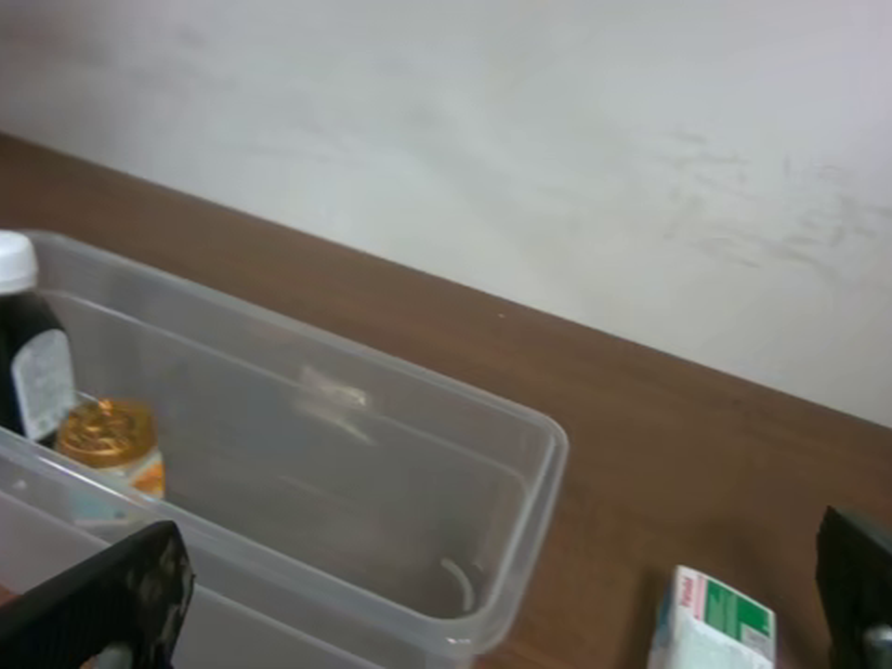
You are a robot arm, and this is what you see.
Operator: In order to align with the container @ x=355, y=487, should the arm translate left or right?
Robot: Going by the photo, left.
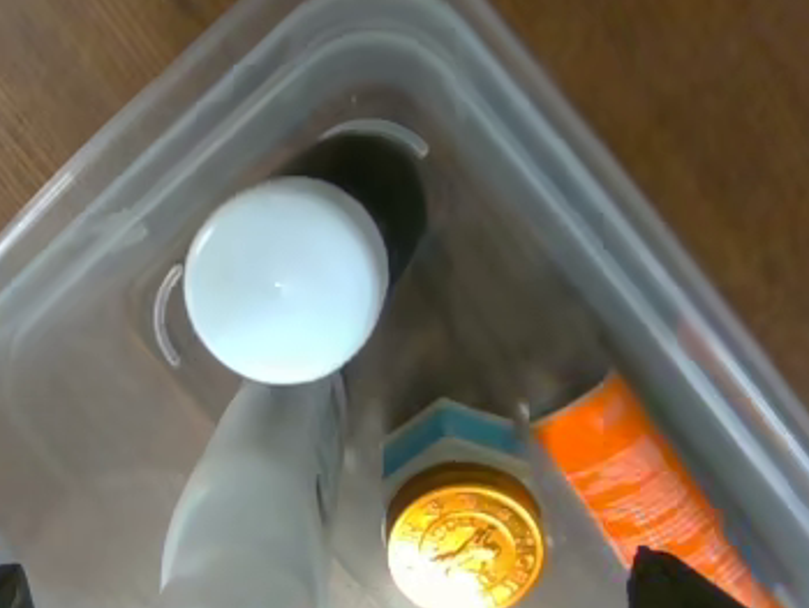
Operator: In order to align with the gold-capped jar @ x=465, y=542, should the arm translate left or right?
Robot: Going by the photo, right.
